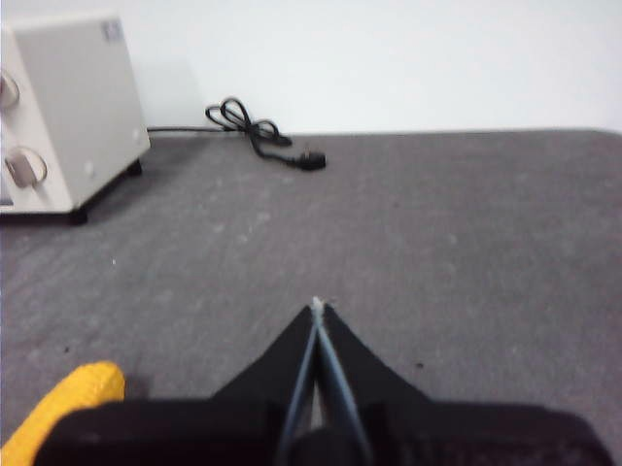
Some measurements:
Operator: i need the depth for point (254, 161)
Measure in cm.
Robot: About 65 cm.
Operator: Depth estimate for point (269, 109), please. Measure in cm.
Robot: About 75 cm.
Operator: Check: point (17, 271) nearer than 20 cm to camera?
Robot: No.
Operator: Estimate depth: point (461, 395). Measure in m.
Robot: About 0.27 m.
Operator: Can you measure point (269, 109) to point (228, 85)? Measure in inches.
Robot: About 3 in.
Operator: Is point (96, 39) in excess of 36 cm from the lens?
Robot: Yes.
